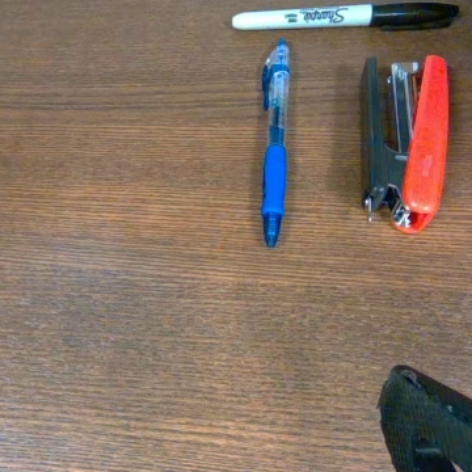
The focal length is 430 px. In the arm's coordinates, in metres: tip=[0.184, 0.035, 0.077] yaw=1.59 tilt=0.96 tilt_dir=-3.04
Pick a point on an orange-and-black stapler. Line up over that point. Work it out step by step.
Orange-and-black stapler: pixel (404, 152)
Spot straight below the gripper: (203, 424)
Gap right in the image ≈ 0.099 m
Gap up in the image ≈ 0.117 m
Image right, in the arm's axes = (cos(yaw), sin(yaw)) = (cos(1.59), sin(1.59)) = (-0.019, 1.000)
Image up, in the arm's axes = (-sin(yaw), cos(yaw)) = (-1.000, -0.019)
Move = gap right × image right + gap up × image up = 0.099 × (-0.019, 1.000) + 0.117 × (-1.000, -0.019) = (-0.119, 0.097) m
Goal = tip + move = (0.184, 0.035) + (-0.119, 0.097) = (0.065, 0.132) m
Distance to move = √((-0.119)² + 0.097²) = 0.154 m
Lined up before moving (within 0.02 m)? 0.154 ≥ 0.02, so no
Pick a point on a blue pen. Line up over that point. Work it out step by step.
Blue pen: pixel (275, 71)
Spot straight below the gripper: (203, 424)
Gap right in the image ≈ 0.048 m
Gap up in the image ≈ 0.191 m
Image right, in the arm's axes = (cos(yaw), sin(yaw)) = (cos(1.59), sin(1.59)) = (-0.019, 1.000)
Image up, in the arm's axes = (-sin(yaw), cos(yaw)) = (-1.000, -0.019)
Move = gap right × image right + gap up × image up = 0.048 × (-0.019, 1.000) + 0.191 × (-1.000, -0.019) = (-0.192, 0.044) m
Goal = tip + move = (0.184, 0.035) + (-0.192, 0.044) = (-0.008, 0.079) m
Distance to move = √((-0.192)² + 0.044²) = 0.197 m
Lined up before moving (within 0.02 m)? 0.197 ≥ 0.02, so no
